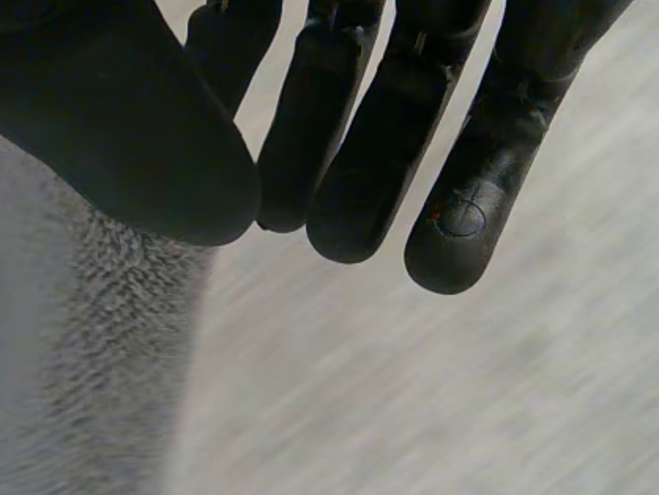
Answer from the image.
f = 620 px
The spot at <405, 319> lies at roughly 57.0cm from the camera.
The range from the camera to the spot at <434, 158> is 60.4cm.
In camera coordinates, the spot at <347, 421> has a depth of 55.5cm.
The photo places the spot at <328, 338> at a depth of 57.8cm.
The z-distance from the camera to the spot at <331, 369> is 57.0cm.
The segment joining the spot at <284, 407> and the spot at <331, 369> has a length of 5.6cm.
